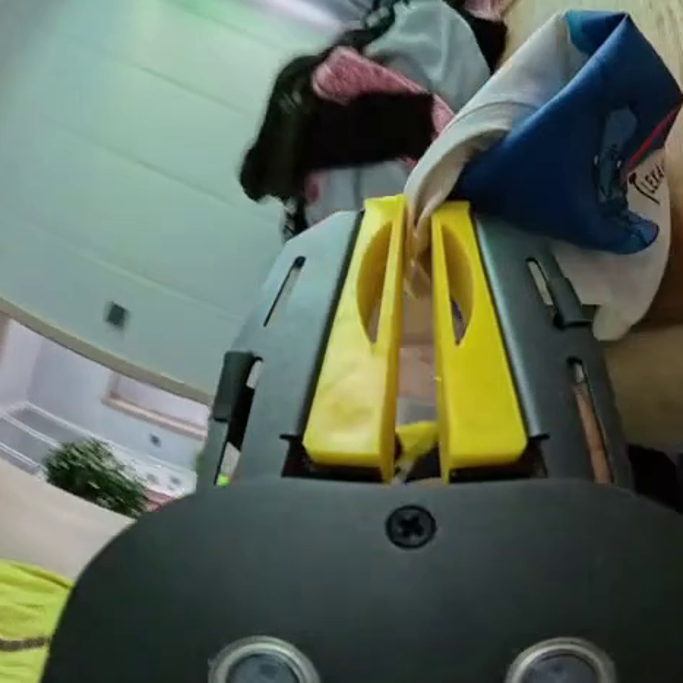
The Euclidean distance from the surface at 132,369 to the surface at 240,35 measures 2.30m.
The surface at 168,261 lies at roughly 2.31m from the camera.
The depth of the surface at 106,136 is 2.15m.
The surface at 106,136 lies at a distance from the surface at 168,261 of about 0.90m.
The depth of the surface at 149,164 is 2.24m.
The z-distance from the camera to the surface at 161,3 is 2.13m.
